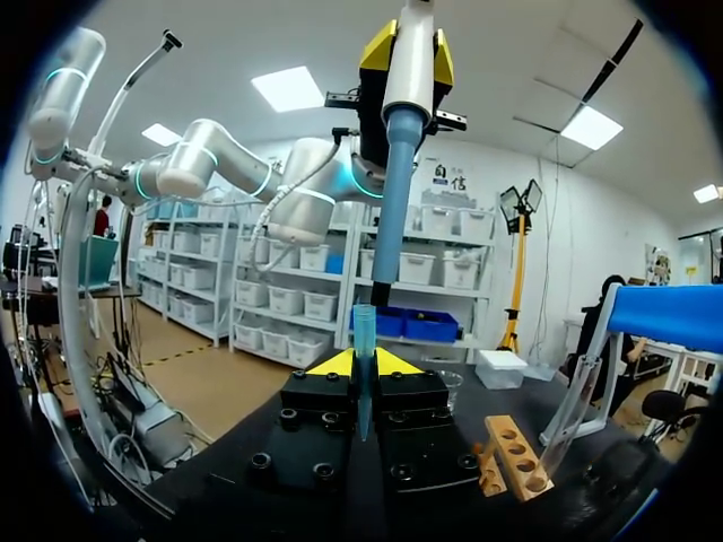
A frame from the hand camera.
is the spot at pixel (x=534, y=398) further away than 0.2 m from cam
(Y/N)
Y

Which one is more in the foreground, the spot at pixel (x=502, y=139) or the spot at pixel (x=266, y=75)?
spot at pixel (x=266, y=75)

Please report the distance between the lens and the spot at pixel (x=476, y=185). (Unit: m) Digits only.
2.28

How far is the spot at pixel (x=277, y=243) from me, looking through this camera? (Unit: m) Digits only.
2.07

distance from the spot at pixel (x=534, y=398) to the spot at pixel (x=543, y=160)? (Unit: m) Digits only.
2.97

